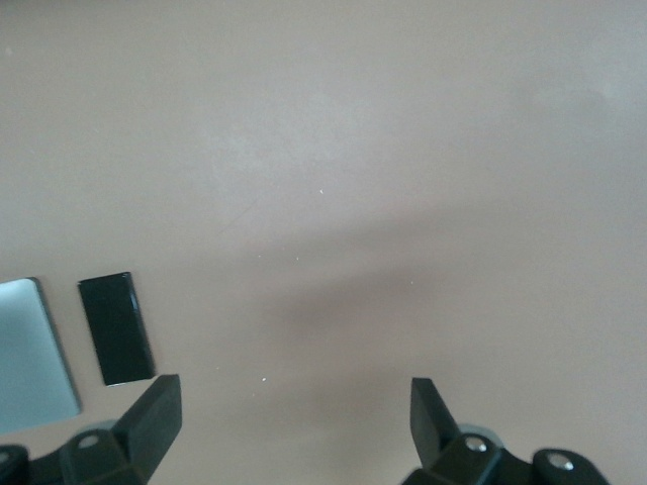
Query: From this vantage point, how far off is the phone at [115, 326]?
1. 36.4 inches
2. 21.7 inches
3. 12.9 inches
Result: 2.
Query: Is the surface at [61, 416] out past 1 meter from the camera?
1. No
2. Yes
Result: 1.
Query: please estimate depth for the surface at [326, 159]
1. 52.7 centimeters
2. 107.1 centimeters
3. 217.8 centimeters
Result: 1.
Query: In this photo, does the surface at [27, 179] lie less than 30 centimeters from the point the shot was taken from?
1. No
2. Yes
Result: 1.
